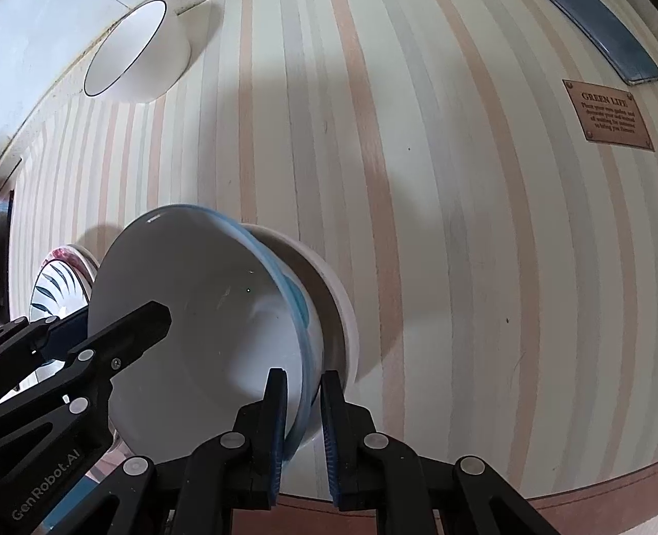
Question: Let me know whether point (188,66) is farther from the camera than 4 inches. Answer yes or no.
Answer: Yes

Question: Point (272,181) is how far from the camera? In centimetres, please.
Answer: Looks like 19.5 centimetres.

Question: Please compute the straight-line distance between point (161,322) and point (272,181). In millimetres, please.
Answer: About 112 millimetres, straight-line.

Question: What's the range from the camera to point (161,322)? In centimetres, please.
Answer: That's 12.4 centimetres.

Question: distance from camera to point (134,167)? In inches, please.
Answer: Depth: 9.3 inches.

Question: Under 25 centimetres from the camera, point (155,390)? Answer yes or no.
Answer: Yes

